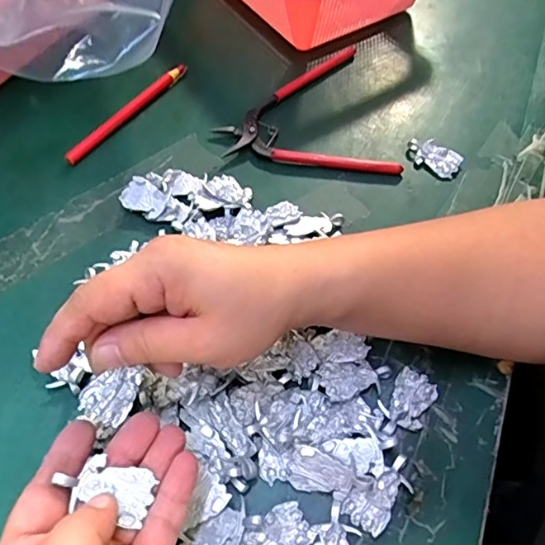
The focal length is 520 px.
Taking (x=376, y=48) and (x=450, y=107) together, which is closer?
(x=450, y=107)

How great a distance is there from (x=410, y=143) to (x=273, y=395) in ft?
0.766

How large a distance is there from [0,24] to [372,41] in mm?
317

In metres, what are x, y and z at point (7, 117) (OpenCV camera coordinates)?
(-0.227, -0.133, 0.447)

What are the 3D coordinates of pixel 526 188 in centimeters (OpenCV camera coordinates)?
(19.0, -6.3, 39.1)

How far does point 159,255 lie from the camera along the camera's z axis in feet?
0.741

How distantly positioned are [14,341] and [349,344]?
0.210 metres

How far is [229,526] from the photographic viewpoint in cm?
26.0

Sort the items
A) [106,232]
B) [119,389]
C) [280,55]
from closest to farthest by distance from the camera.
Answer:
[119,389], [106,232], [280,55]

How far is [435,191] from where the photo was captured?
0.392 m

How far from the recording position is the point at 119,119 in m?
0.437

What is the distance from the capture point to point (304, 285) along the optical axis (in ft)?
0.799

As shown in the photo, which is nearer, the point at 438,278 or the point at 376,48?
the point at 438,278

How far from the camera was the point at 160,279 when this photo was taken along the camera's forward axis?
22.5 centimetres

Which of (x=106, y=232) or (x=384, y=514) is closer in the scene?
(x=384, y=514)

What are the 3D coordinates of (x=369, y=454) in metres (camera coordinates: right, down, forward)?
(0.051, 0.096, 0.275)

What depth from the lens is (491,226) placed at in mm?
284

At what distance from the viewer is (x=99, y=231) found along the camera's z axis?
0.377 m

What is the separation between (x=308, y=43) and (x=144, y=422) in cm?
37.1

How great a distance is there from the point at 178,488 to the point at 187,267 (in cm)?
9.9

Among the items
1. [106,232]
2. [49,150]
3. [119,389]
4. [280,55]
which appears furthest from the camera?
[280,55]

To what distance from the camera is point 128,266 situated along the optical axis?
22.5 cm

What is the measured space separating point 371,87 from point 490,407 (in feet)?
0.955
